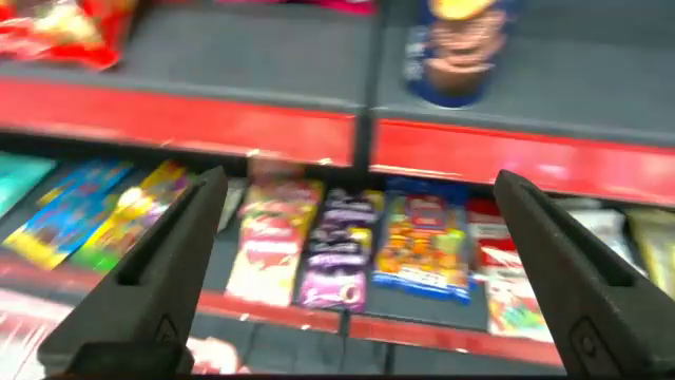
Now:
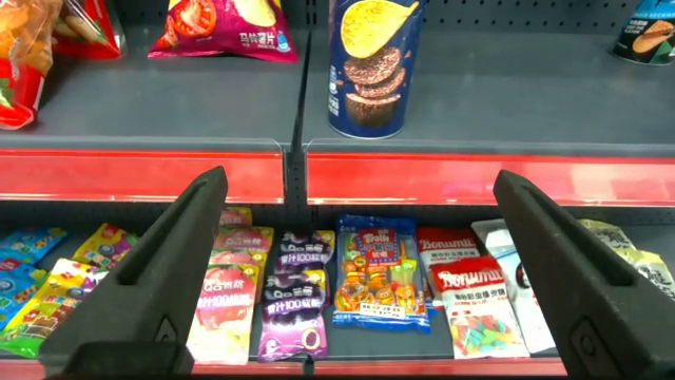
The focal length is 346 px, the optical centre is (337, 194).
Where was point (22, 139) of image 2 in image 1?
[110, 79]
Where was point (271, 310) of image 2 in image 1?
[315, 261]
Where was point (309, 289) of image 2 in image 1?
[352, 246]
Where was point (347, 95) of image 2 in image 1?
[432, 59]
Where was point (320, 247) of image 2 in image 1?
[367, 206]
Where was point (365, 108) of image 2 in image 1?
[449, 75]
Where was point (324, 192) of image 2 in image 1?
[386, 159]
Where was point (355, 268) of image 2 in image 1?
[400, 232]
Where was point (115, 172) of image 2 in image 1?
[188, 118]
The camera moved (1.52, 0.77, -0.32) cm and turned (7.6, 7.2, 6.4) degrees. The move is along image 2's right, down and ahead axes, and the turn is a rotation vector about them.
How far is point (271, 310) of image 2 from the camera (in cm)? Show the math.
In image 1: (315, 261)
Lens distortion: small
Corrected for the turn = (315, 261) rotated by (-7.6, -7.2, -6.4) degrees = (280, 316)
Parallax in x = 280 - 271 = 9 px, too small to triangulate
Depth by eye ≈ 60.4 cm
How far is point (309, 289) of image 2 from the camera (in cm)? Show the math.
In image 1: (352, 246)
Lens distortion: small
Corrected for the turn = (352, 246) rotated by (-7.6, -7.2, -6.4) degrees = (317, 295)
Parallax in x = 317 - 309 = 8 px, too small to triangulate
Depth by eye ≈ 63.4 cm
